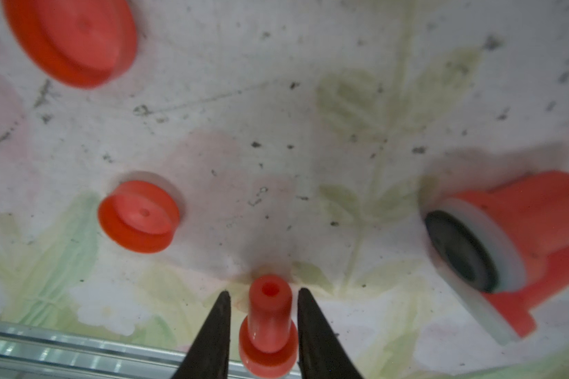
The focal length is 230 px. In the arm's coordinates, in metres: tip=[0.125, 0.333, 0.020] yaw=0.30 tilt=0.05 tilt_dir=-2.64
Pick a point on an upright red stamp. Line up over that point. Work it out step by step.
Upright red stamp: at (268, 330)
Spot straight below the gripper: (263, 303)
Error right in the picture ≈ 0.003 m
Error up in the picture ≈ -0.002 m
Picture right, in the arm's axes = (cos(yaw), sin(yaw)) = (cos(0.30), sin(0.30)) = (0.955, 0.296)
Picture up, in the arm's axes = (-sin(yaw), cos(yaw)) = (-0.296, 0.955)
Move = error right × picture right + error up × picture up = 0.003 × (0.955, 0.296) + (-0.002) × (-0.296, 0.955) = (0.003, -0.001) m
New position = tip + move = (0.125, 0.333) + (0.003, -0.001) = (0.128, 0.332) m
Distance to move = √(0.003² + (-0.001)²) = 0.003 m
Already lined up (within 0.02 m)? 0.003 < 0.02, so yes
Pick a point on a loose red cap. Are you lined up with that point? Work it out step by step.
Loose red cap: at (140, 217)
Spot straight below the gripper: (263, 303)
Error right in the picture ≈ -0.048 m
Error up in the picture ≈ 0.034 m
Picture right, in the arm's axes = (cos(yaw), sin(yaw)) = (cos(0.30), sin(0.30)) = (0.955, 0.296)
Picture up, in the arm's axes = (-sin(yaw), cos(yaw)) = (-0.296, 0.955)
Move = error right × picture right + error up × picture up = -0.048 × (0.955, 0.296) + 0.034 × (-0.296, 0.955) = (-0.056, 0.018) m
New position = tip + move = (0.125, 0.333) + (-0.056, 0.018) = (0.069, 0.351) m
Distance to move = √((-0.056)² + 0.018²) = 0.059 m
Lined up (within 0.02 m)? 0.059 ≥ 0.02, so no
